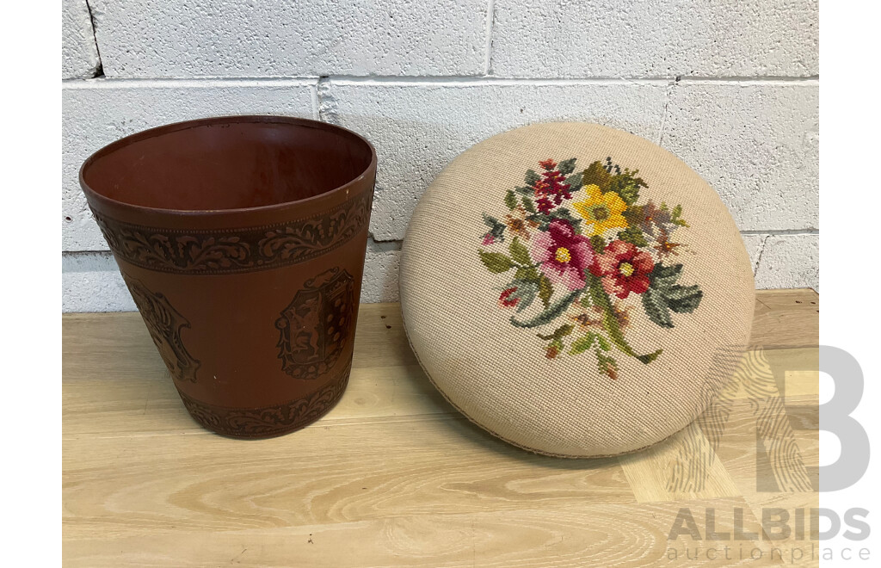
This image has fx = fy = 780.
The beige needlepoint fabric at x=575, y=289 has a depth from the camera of 28.7 inches.
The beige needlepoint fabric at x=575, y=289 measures 13.2 inches across.
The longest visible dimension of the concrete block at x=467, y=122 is 15.4 inches.
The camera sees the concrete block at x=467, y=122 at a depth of 35.3 inches.
